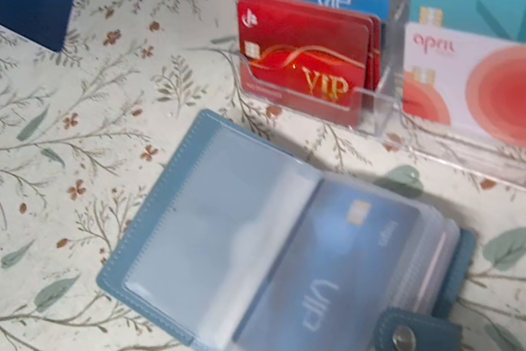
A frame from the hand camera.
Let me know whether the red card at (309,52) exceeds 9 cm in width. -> No
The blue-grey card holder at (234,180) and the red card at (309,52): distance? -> 8.1 cm
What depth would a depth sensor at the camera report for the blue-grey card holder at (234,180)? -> 23.3 cm
